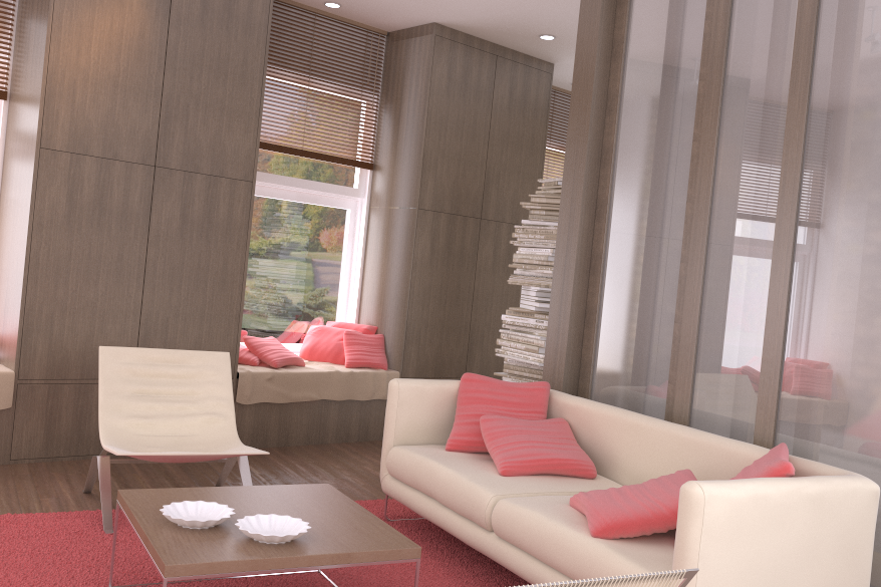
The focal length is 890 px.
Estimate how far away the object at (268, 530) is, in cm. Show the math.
Edge pixels: (236, 525), (310, 526)
Actual span ≈ 24.5 cm
Span in pixels = √((310 - 236)² + (526 - 525)²) = 74 px
Distance = focal length · actual span / span in pixels = 890 · 24.5 / 74 = 294.7 cm
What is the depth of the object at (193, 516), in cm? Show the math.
Edge pixels: (161, 513), (234, 513)
Actual span ≈ 24.8 cm
Span in pixels = 234 - 161 = 73 px
Distance = focal length · actual span / span in pixels = 890 · 24.8 / 73 = 302.4 cm
